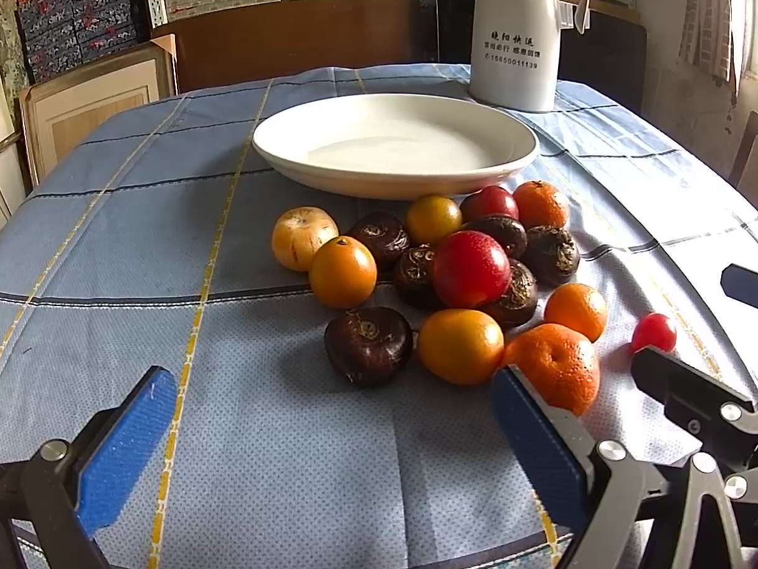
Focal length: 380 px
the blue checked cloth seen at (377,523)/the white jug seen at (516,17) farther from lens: the white jug
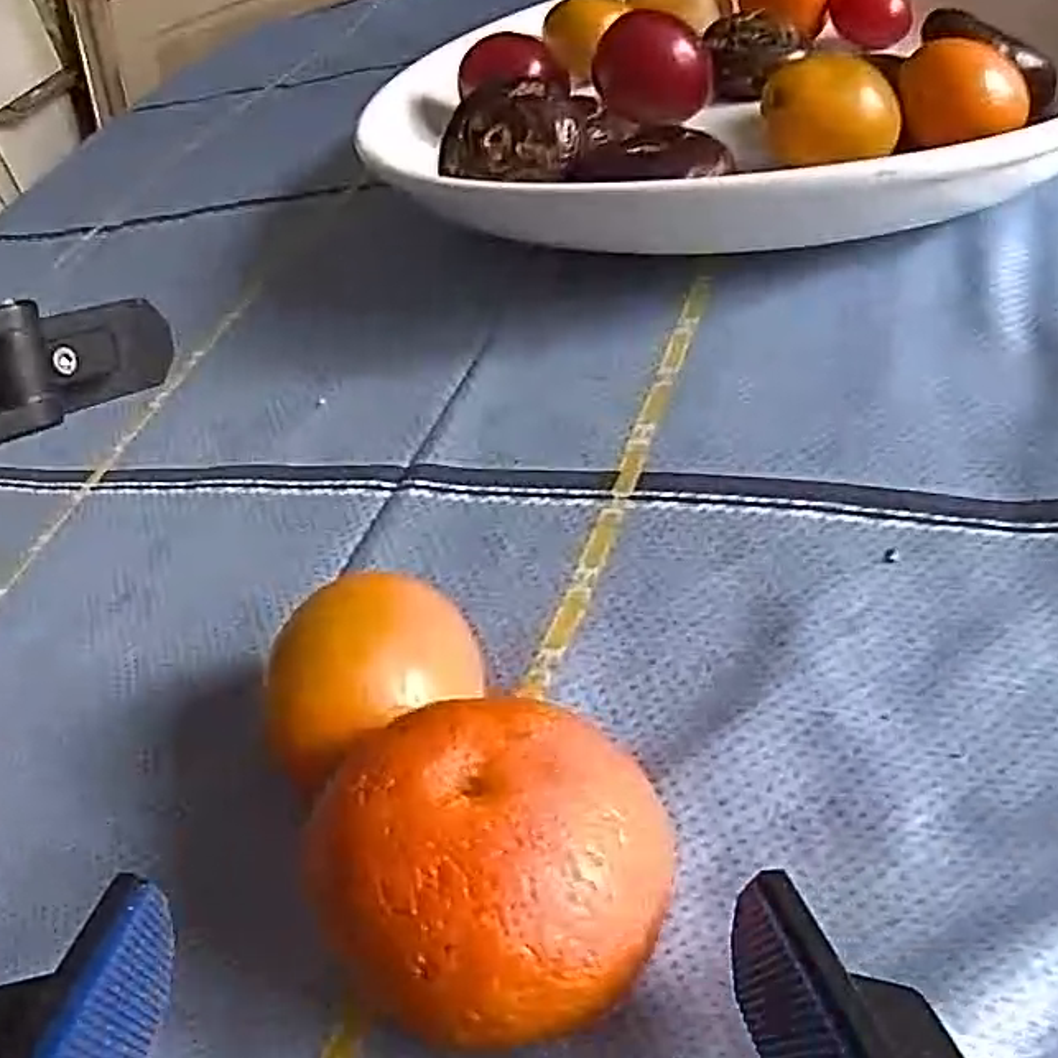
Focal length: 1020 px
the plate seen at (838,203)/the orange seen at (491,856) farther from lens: the plate
